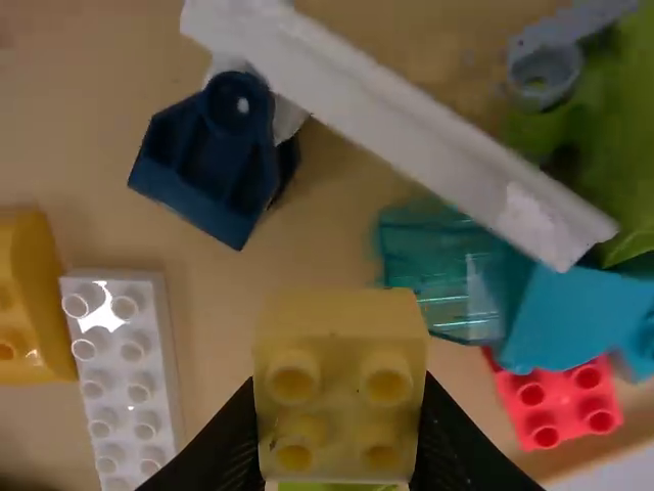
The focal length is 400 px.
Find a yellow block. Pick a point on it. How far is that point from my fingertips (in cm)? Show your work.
Where the fingertips would meet: pixel (337, 394), depth ≈ 9.5 cm
Yellow block: pixel (339, 354), depth ≈ 7.5 cm
Forward = object depth - fingertip depth = 7.5 - 9.5 = -2.0 cm
Right of the fingertips ≈ 0.0 cm
Down from the fingertips ≈ -1.5 cm
Distance = √(forward² + right² + down²) = √((-2.0)² + 0.0² + (-1.5)²) = 2.5 cm
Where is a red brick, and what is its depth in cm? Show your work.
Location: (556, 404)
Opposite edges: (503, 402), (612, 375)
Apparent size = √((612 - 503)² + (402 - 375)²) = 112 px
Physical size ≈ 3.3 cm
Depth = focal length · physical size / apparent size = 400 · 3.3 / 112 = 11.8 cm
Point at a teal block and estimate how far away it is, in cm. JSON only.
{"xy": [440, 270], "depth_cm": 10.7}
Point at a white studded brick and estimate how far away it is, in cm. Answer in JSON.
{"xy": [123, 373], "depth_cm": 13.8}
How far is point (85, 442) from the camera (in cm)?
16.4
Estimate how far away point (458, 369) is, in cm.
14.1
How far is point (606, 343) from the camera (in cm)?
10.4
